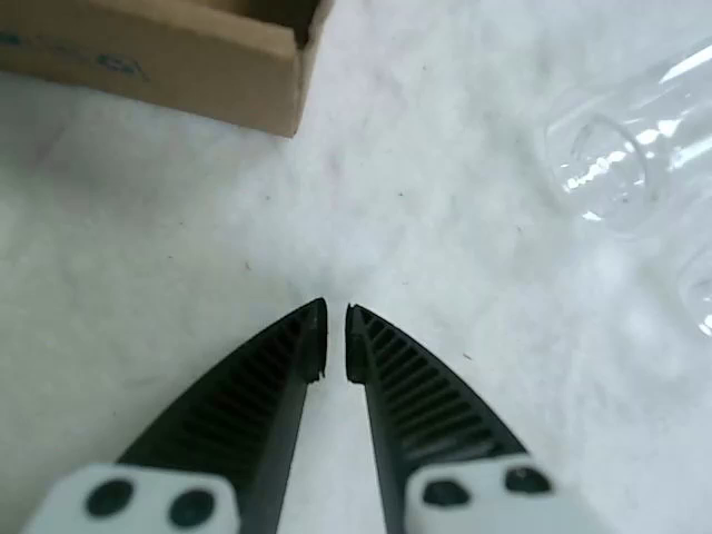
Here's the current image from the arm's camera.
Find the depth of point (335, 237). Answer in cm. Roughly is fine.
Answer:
Roughly 18 centimetres from the viewpoint.
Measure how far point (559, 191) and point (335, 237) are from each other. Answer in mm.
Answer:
They're about 88 millimetres apart.
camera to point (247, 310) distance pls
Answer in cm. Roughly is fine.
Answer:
About 18 centimetres.
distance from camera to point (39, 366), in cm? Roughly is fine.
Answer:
Close to 17 centimetres.
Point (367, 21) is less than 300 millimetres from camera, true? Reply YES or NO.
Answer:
YES.
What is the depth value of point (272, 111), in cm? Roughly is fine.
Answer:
It's roughly 16 centimetres from the lens.
